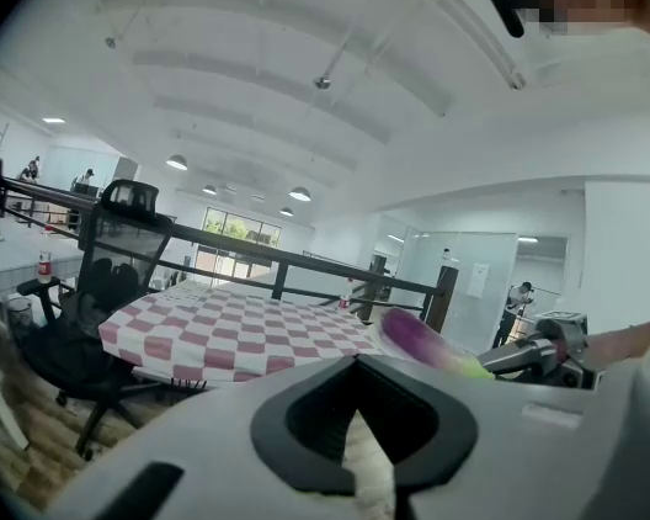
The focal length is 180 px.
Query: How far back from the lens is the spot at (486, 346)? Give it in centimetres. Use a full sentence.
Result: Relative to the camera, the spot at (486, 346) sits at a depth of 252.3 centimetres.
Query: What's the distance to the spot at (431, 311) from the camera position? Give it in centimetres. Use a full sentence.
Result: The depth of the spot at (431, 311) is 184.3 centimetres.
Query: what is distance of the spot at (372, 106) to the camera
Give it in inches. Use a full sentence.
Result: The range from the camera to the spot at (372, 106) is 112.9 inches.
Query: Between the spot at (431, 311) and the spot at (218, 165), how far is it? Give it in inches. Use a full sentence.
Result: As the crow flies, the spot at (218, 165) to the spot at (431, 311) is 266.3 inches.
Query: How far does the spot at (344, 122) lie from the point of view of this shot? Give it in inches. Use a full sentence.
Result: The distance from the camera to the spot at (344, 122) is 135.8 inches.
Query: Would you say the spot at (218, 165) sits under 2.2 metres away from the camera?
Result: no
